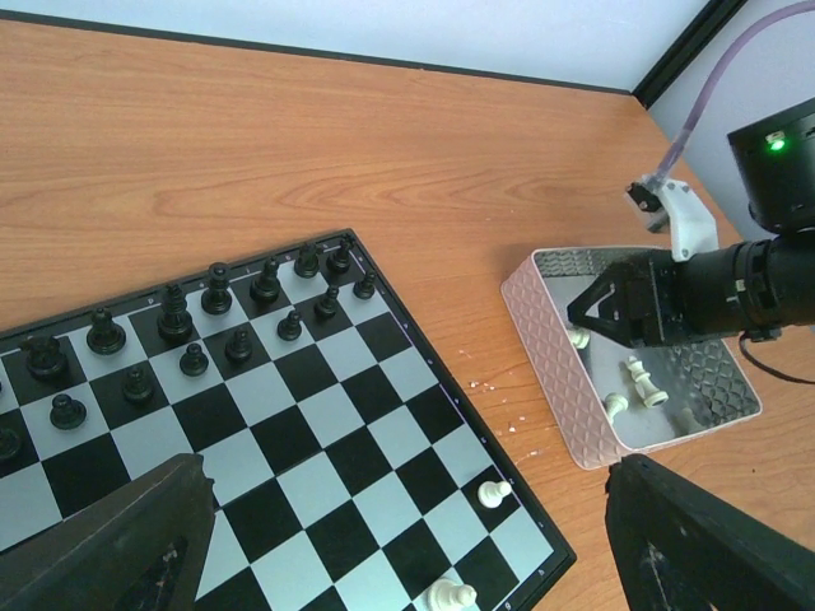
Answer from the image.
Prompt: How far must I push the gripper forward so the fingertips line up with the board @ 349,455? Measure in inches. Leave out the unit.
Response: 6.3

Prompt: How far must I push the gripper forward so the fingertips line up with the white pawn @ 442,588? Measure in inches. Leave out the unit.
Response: 4.3

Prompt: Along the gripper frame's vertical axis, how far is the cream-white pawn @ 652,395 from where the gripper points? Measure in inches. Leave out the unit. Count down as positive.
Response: 6.6

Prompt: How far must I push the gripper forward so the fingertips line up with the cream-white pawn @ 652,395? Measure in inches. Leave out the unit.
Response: 10.8

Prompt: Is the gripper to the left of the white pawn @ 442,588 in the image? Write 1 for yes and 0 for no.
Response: 1

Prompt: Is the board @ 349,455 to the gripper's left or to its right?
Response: left

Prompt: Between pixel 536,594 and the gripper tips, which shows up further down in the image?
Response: pixel 536,594

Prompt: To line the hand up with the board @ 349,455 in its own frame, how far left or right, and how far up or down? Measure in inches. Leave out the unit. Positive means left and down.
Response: (1.4, 5.3)

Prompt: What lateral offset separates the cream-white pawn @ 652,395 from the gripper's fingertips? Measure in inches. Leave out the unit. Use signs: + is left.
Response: -8.0

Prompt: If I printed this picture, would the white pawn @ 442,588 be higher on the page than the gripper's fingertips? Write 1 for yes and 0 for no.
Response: 0

